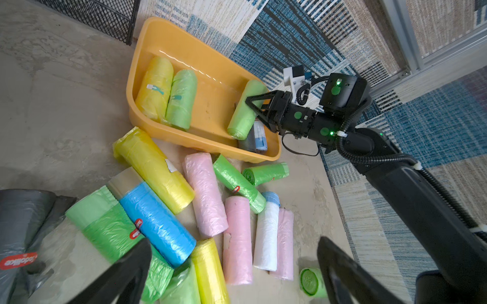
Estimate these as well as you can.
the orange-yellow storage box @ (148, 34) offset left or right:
0.168m to the left.
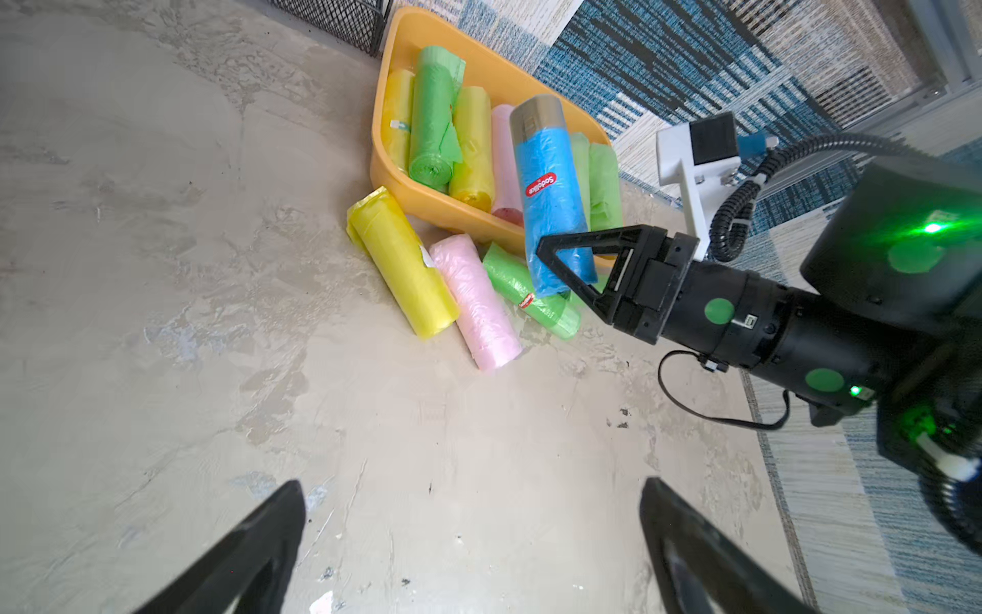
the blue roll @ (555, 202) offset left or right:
0.067m to the right.
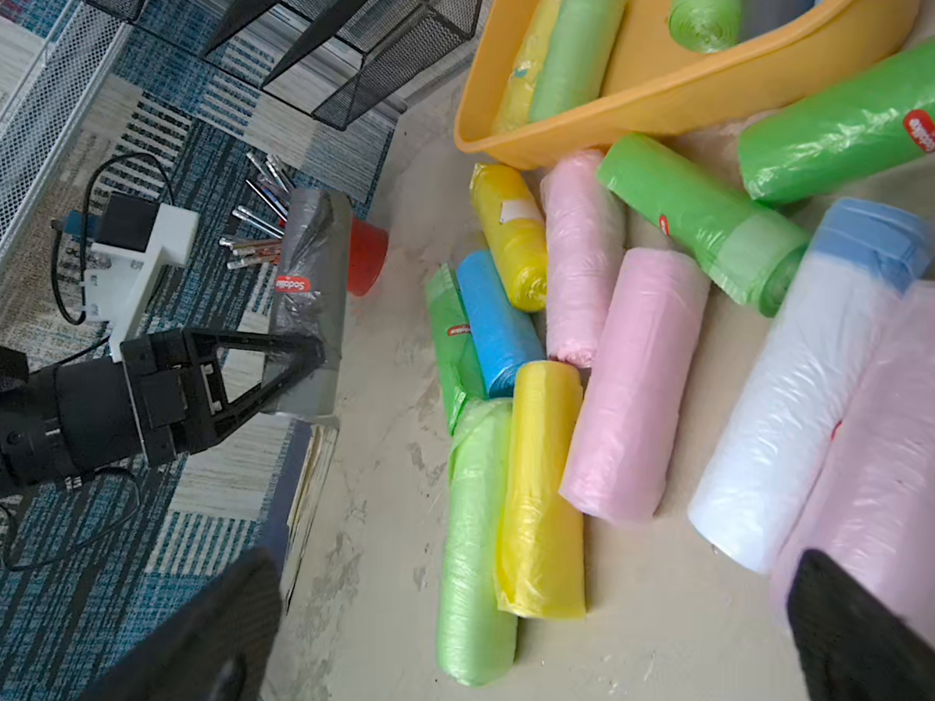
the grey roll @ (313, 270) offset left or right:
0.148m to the left.
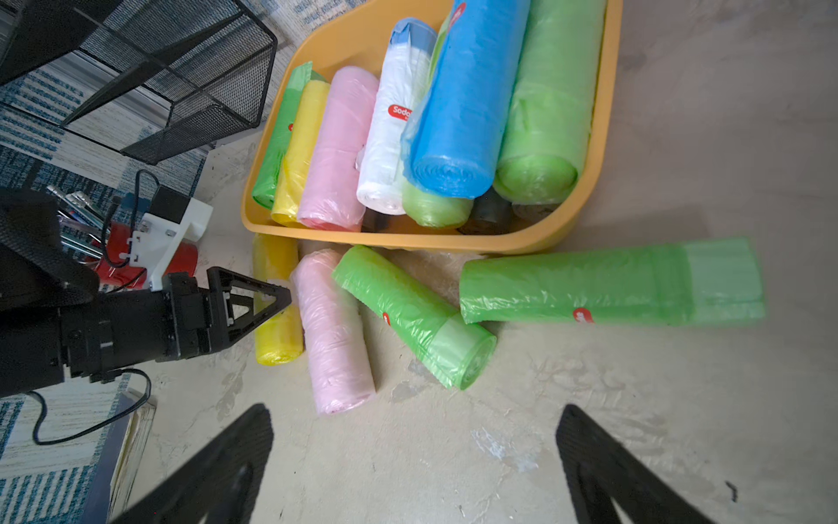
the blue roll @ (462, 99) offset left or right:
0.023m to the right.
